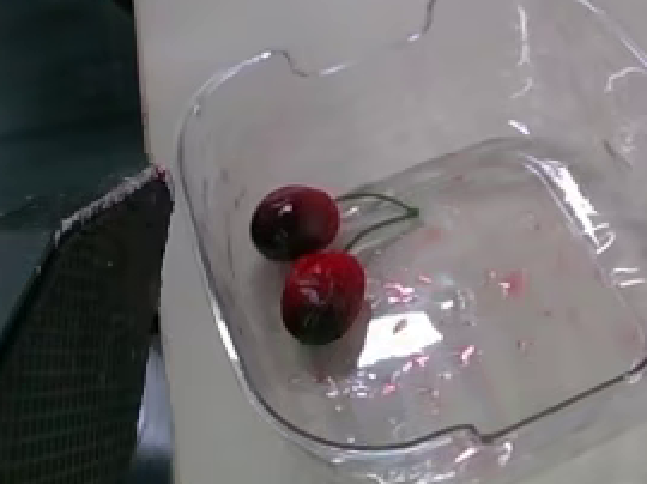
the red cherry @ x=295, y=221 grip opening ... 31 mm
